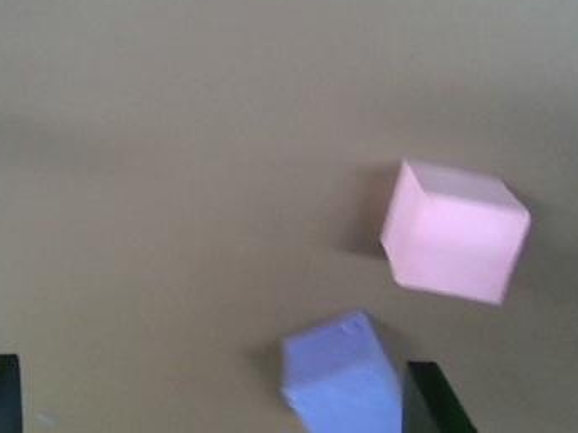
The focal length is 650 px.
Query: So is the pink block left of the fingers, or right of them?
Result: right
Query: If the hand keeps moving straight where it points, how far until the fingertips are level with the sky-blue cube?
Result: 0.235 m
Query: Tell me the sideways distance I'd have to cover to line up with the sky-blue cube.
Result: right by 0.064 m
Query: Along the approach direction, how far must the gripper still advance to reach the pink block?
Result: 0.211 m
